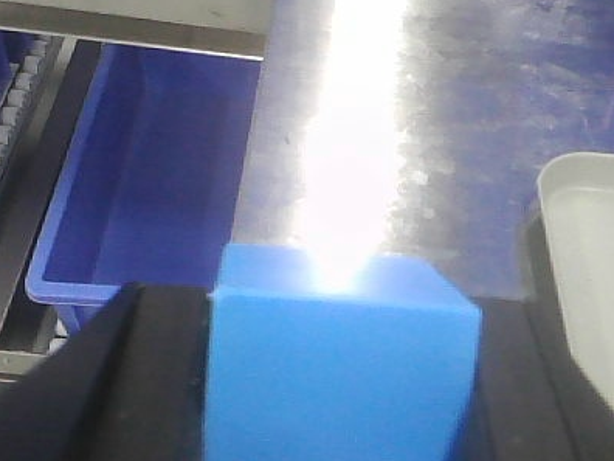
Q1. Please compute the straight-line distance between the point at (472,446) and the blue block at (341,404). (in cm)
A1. 1.6 centimetres

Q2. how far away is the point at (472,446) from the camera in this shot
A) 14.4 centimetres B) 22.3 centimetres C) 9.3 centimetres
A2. C

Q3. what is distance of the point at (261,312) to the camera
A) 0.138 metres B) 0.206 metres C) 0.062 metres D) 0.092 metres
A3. D

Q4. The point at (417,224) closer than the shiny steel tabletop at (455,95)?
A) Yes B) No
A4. A

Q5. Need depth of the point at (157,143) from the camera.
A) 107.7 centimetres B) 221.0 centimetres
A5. A

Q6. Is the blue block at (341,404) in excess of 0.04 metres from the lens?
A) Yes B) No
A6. A

